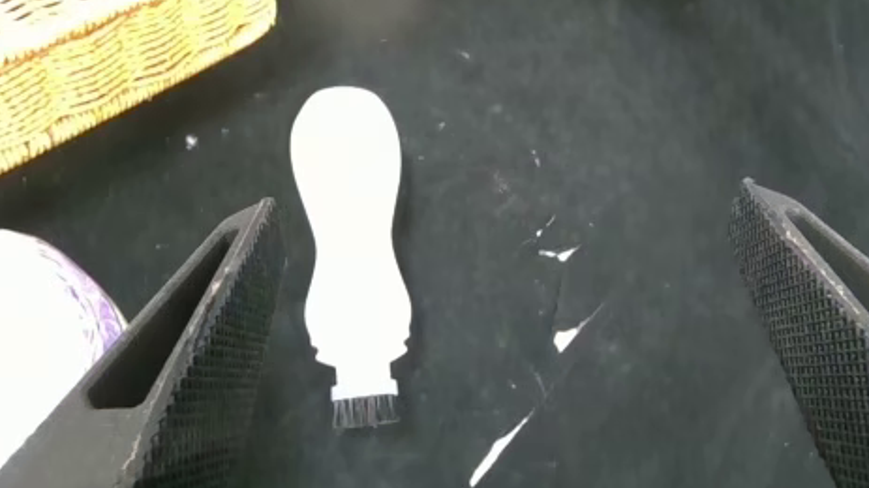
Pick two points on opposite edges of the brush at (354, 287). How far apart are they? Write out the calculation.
True span ≈ 14.9 cm
Edge pixels: (340, 86), (364, 427)
Span in pixels = √((364 − 340)² + (427 − 86)²) = 342 px
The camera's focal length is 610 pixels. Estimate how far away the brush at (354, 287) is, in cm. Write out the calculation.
Depth = focal length × true span / span in pixels = 610 × 14.9 / 342 = 26.6 cm
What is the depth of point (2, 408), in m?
0.126
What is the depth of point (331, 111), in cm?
27.4
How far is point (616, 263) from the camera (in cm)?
32.0
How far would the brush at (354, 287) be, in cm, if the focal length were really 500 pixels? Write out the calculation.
Depth = focal length × true span / span in pixels = 500 × 14.9 / 342 = 21.8 cm
